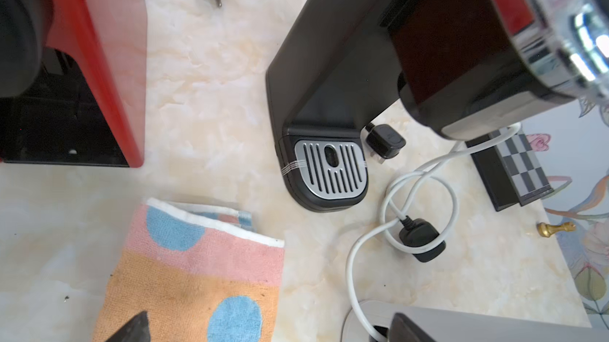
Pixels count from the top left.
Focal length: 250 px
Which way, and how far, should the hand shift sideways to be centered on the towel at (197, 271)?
Left: 0.055 m
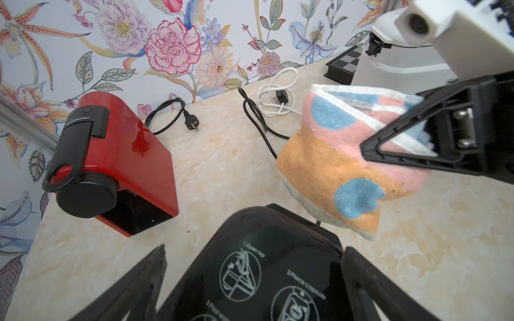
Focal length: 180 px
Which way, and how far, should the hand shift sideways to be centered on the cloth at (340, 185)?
Right: 0.077 m
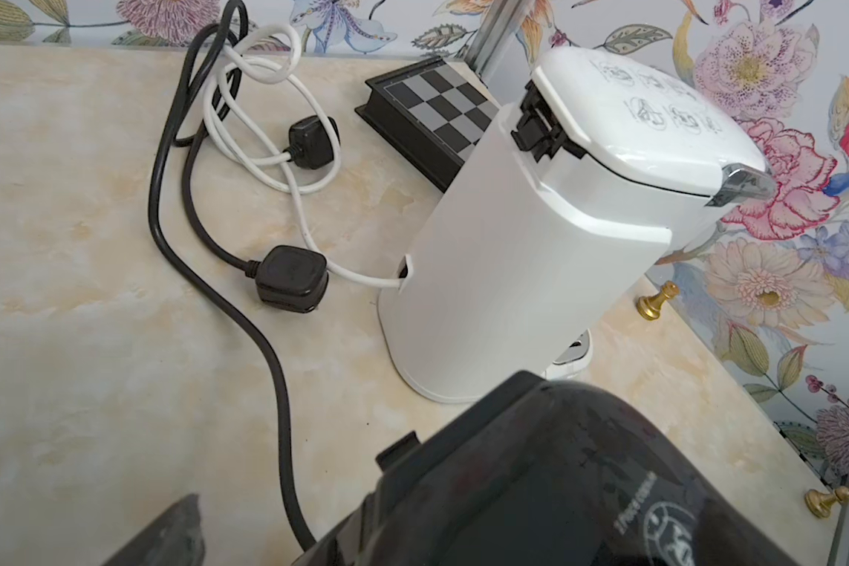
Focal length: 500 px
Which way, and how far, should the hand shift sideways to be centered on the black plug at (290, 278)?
Left: 0.108 m
